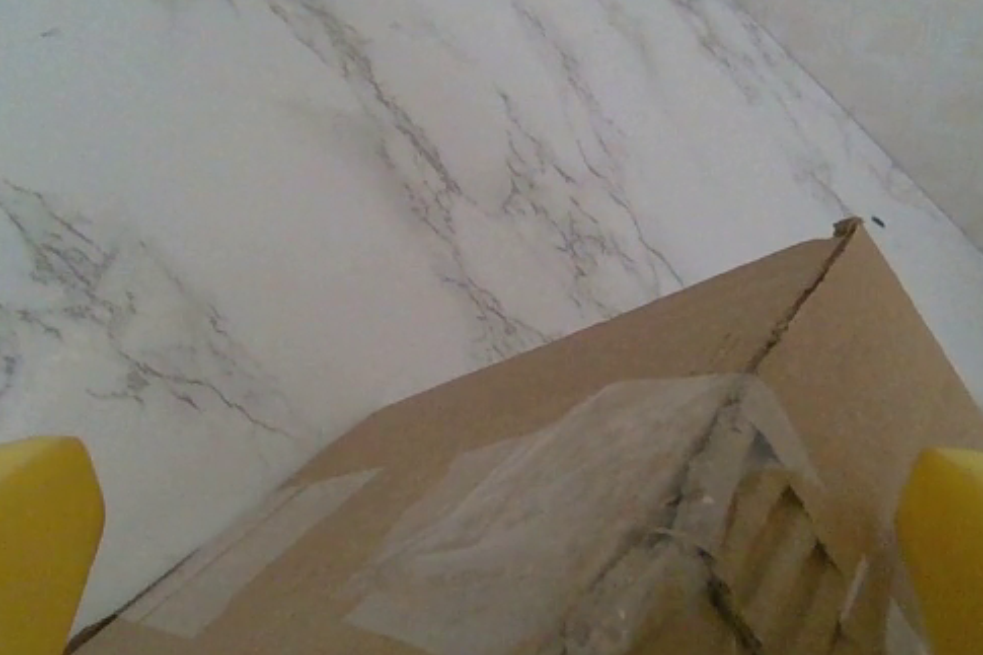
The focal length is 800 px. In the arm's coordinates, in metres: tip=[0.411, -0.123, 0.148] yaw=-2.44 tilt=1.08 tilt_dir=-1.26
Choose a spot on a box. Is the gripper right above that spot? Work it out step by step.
Box: pixel (260, 631)
Where the gripper would land: (497, 485)
Gap right in the image ≈ -0.011 m
Gap up in the image ≈ -0.018 m
Image right, in the arm's axes = (cos(yaw), sin(yaw)) = (cos(-2.44), sin(-2.44)) = (-0.764, -0.645)
Image up, in the arm's axes = (-sin(yaw), cos(yaw)) = (0.645, -0.764)
Move = gap right × image right + gap up × image up = -0.011 × (-0.764, -0.645) + (-0.018) × (0.645, -0.764) = (-0.003, 0.021) m
New position = tip + move = (0.411, -0.123) + (-0.003, 0.021) = (0.408, -0.102) m
Distance to move = √((-0.003)² + 0.021²) = 0.021 m
Lined up (within 0.02 m)? 0.021 ≥ 0.02, so no
